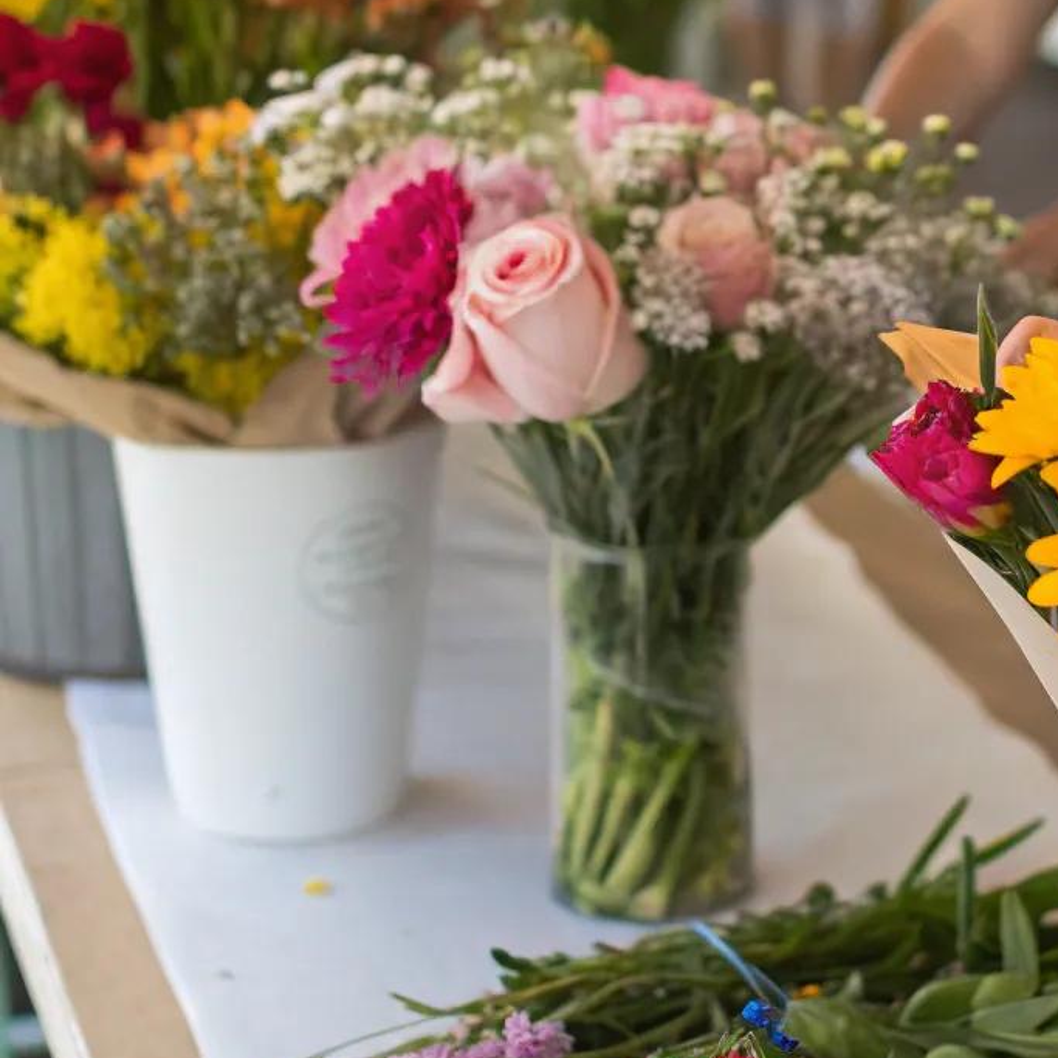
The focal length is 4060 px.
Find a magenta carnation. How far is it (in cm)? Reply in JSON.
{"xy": [398, 285], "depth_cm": 202.8}
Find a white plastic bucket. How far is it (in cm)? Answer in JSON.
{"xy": [281, 625], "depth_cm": 235.8}
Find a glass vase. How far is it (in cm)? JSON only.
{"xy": [648, 727], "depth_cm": 226.5}
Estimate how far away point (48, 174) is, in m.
2.521
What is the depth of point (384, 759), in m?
2.425
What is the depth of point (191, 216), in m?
2.312
